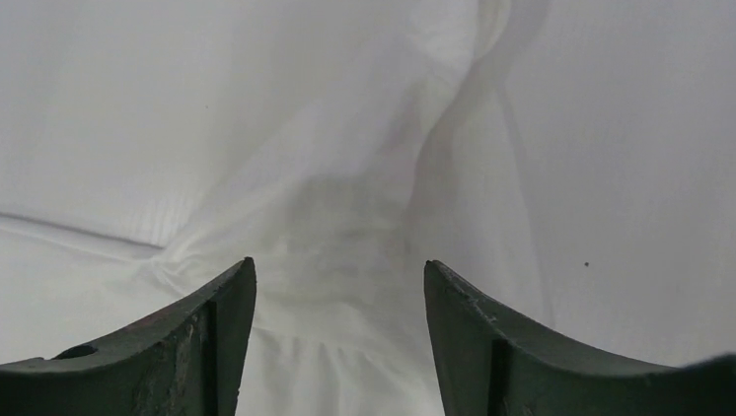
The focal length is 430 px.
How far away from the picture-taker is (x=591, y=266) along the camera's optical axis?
0.179m

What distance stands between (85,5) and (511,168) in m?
0.219

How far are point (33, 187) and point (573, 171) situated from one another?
258 millimetres

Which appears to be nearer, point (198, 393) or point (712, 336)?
point (198, 393)

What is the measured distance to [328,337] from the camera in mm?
191

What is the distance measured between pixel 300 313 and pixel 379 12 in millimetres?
139

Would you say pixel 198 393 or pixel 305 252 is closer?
pixel 198 393

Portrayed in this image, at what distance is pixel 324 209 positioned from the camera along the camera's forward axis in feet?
0.627

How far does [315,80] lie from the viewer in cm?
19.1

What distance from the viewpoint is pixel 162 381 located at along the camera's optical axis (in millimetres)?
72

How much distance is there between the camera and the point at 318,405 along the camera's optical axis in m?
0.192

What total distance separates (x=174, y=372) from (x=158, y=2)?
0.624 feet

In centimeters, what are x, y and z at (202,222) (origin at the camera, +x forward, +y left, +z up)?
(19.8, 7.8, -0.7)

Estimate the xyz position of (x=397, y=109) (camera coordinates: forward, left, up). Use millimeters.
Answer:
(187, -12, 43)

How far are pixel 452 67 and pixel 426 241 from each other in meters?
0.076

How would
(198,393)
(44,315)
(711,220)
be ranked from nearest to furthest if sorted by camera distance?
1. (198,393)
2. (711,220)
3. (44,315)

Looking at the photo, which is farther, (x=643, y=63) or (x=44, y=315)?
(x=44, y=315)

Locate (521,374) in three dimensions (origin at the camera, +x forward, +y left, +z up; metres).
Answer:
(0.070, -0.025, -0.027)

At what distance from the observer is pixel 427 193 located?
0.611 ft

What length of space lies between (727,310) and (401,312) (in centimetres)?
13.0

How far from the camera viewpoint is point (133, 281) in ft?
0.662

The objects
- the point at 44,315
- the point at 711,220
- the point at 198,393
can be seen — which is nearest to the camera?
the point at 198,393

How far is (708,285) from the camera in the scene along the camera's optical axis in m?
0.174
